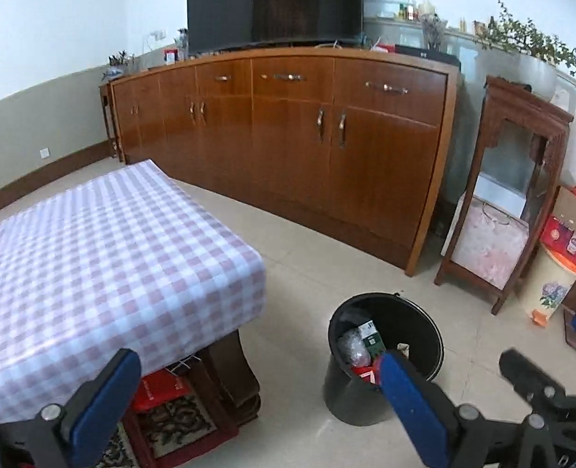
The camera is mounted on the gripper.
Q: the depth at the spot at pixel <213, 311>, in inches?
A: The camera is 11.9 in from the spot at pixel <213, 311>.
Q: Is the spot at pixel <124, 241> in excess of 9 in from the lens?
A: yes
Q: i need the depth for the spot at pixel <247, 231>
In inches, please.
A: Close to 47.9 in.
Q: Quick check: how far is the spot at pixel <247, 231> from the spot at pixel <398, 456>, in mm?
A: Approximately 1006 mm.
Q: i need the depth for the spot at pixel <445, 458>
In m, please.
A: I'd say 0.052 m.
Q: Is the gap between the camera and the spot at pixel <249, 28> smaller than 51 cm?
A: no
